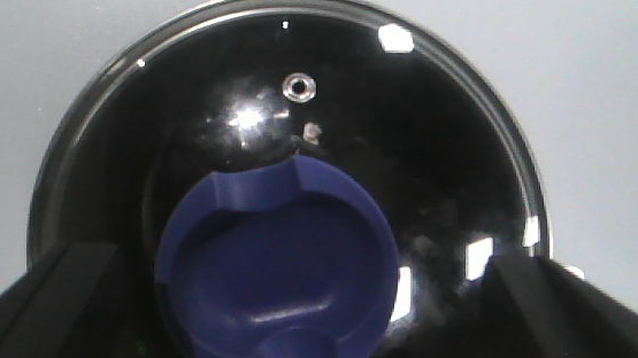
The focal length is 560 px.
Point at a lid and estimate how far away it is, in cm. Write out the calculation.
Location: (256, 80)
Opposite edges: (30, 224), (547, 227)
Size in the image = √((547 − 30)² + (227 − 224)²) = 517 px
True size ≈ 17.0 cm
Distance = focal length × true size ÷ size in the image = 560 × 17.0 ÷ 517 = 18.4 cm
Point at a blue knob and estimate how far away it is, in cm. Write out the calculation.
Location: (276, 266)
Opposite edges: (158, 298), (396, 251)
Size in the image = √((396 − 158)² + (298 − 251)²) = 243 px
True size ≈ 6.0 cm
Distance = focal length × true size ÷ size in the image = 560 × 6.0 ÷ 243 = 13.8 cm
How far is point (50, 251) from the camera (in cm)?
10.2
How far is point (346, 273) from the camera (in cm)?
14.0
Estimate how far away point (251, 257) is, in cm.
14.1
